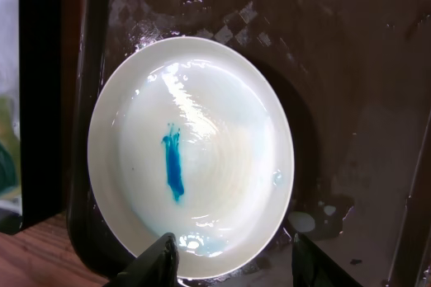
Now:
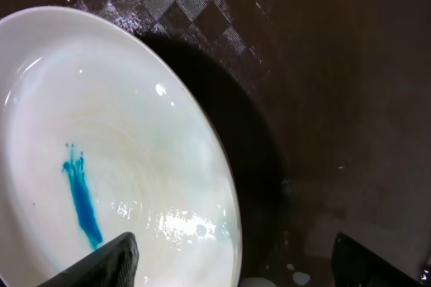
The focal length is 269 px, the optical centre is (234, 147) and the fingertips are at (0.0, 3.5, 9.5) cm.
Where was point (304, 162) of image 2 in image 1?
[331, 131]
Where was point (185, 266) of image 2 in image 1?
[245, 207]
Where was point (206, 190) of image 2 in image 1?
[266, 150]
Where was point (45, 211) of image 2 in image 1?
[142, 173]
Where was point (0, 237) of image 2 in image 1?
[106, 192]
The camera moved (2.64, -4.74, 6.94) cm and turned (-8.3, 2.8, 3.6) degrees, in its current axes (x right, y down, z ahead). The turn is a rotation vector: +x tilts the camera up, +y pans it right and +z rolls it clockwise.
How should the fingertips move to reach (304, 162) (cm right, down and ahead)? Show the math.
Match in image 1: (331, 131)
Lens distortion: small
Without the rotation = (331, 131) rotated by (8.3, -2.8, -3.6) degrees = (316, 86)
Parallax in y = 86 - 162 = -76 px
Pixels from centre = 86 - 147 = -61 px
Depth = (focal length · move down - pixels from centre · move ahead) / parallax = (269 · (-4.74) - (-61) · 6.94) / (-76) = (-1275.06 - (-423.34)) / (-76) = -851.72 / (-76) = 11.2 cm
Right of the camera = (x - centre x) · depth / focal length = (304 - 234) · 11.2 / 269 = 2.9 cm
Down from the camera = (y - centre y) · depth / focal length = (162 - 147) · 11.2 / 269 = 0.6 cm
Offset = (right, down, depth) - fingertips = (2.9, 0.6, 11.2) - (0.0, 3.5, 9.5) = (2.9, -2.9, 1.7) cm
Would the fingertips close on that exact spot? no
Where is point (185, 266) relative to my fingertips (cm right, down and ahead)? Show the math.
Match in image 1: (245, 207)
Lens distortion: small
Without the rotation = (245, 207) rotated by (8.3, -2.8, -3.6) degrees = (234, 167)
Parallax in y = 167 - 266 = -99 px
Pixels from centre = 167 - 147 = 20 px
Depth = (focal length · move down - pixels from centre · move ahead) / parallax = (269 · (-4.74) - 20 · 6.94) / (-99) = (-1275.06 - 138.8) / (-99) = -1413.86 / (-99) = 14.3 cm
Right of the camera = (x - centre x) · depth / focal length = (185 - 234) · 14.3 / 269 = -2.6 cm
Down from the camera = (y - centre y) · depth / focal length = (266 - 147) · 14.3 / 269 = 6.3 cm
Offset = (right, down, depth) - fingertips = (-2.6, 6.3, 14.3) - (0.0, 3.5, 9.5) = (-2.6, 2.8, 4.8) cm
Would the fingertips close on that exact spot? no
